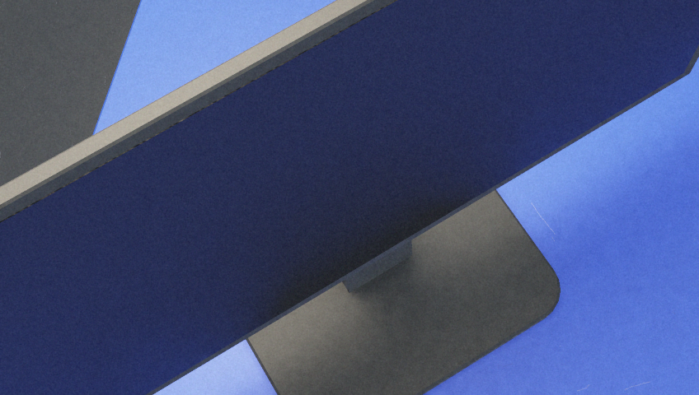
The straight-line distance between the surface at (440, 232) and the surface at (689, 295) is 187 mm.
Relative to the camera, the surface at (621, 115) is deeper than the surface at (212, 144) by 378 mm.
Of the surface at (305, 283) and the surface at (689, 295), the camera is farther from the surface at (689, 295).
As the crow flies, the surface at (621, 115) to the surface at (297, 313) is 298 mm.
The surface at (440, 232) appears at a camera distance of 739 mm.
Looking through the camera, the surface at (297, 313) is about 724 mm away.
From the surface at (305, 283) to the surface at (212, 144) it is 234 mm.
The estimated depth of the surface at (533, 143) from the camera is 631 mm.
